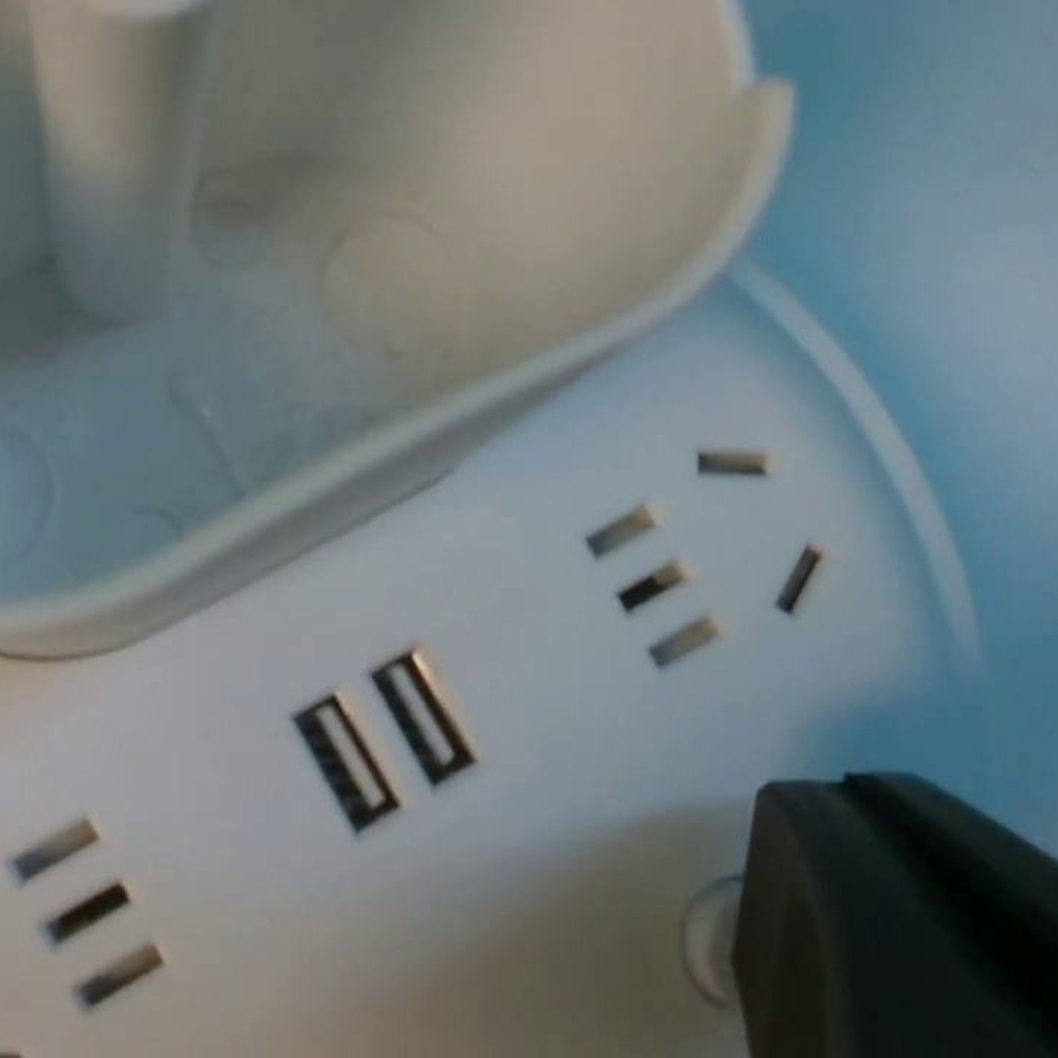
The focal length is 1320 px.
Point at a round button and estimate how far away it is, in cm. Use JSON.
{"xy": [710, 941], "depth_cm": 12.2}
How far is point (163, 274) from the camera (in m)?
0.124
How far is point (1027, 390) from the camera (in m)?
0.169
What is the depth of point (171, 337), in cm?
13.0
